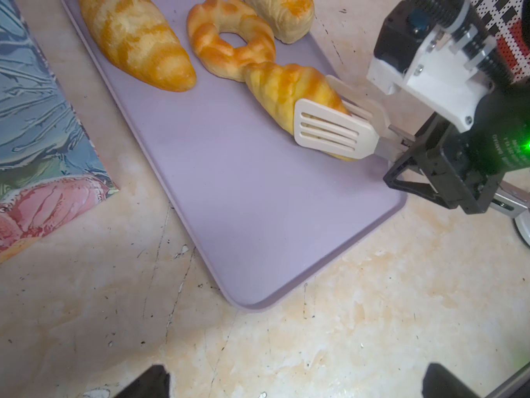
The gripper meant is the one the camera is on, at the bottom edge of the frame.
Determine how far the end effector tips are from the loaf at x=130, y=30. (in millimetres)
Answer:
approximately 308 millimetres
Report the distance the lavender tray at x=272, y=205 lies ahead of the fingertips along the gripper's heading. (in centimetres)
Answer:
approximately 20.5 centimetres
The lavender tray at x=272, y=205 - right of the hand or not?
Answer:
no
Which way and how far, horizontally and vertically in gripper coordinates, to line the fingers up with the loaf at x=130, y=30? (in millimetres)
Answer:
149 millimetres to the left; 134 millimetres up
